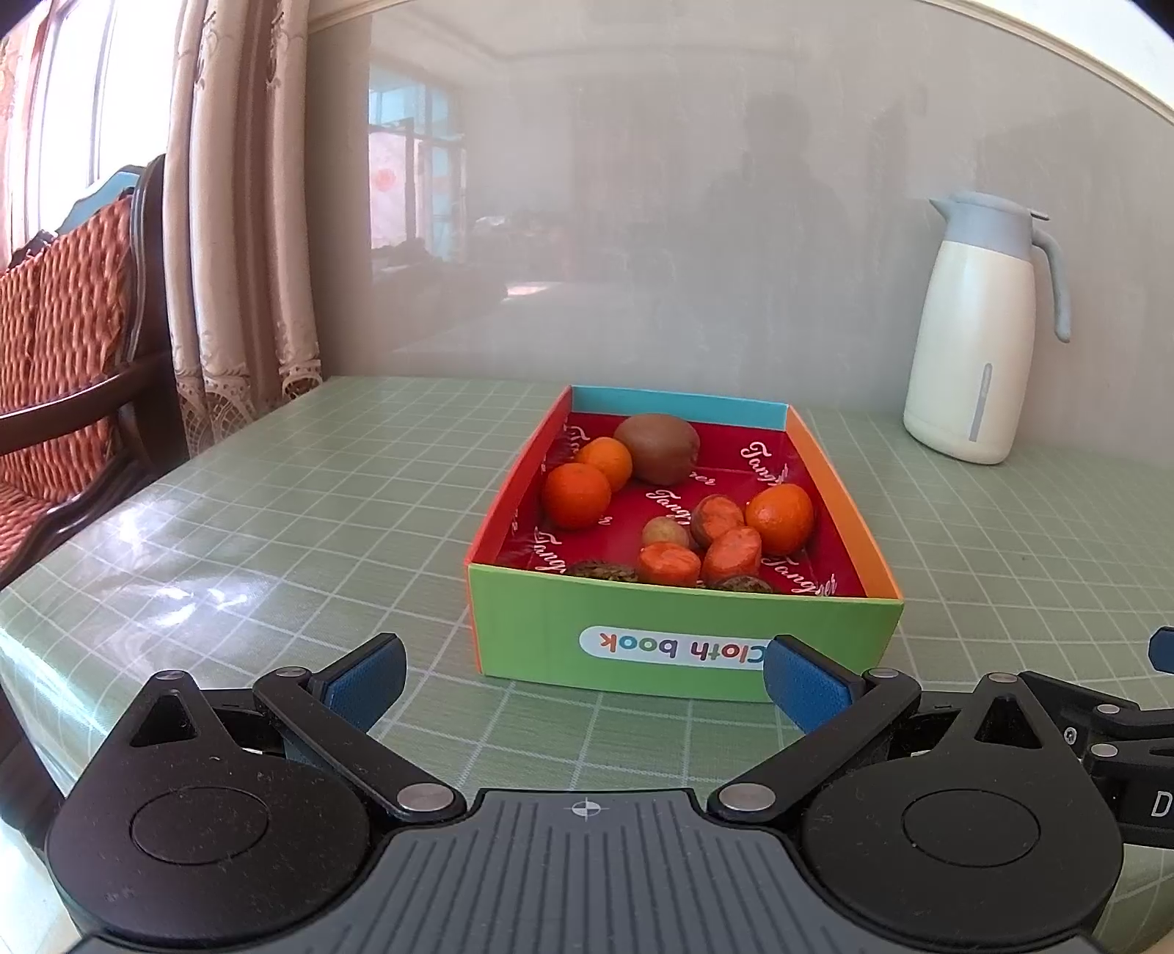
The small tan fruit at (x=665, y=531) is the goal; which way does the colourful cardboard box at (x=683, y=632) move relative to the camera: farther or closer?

farther

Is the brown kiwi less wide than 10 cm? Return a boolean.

True

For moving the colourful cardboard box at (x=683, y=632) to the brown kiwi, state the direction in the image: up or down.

up

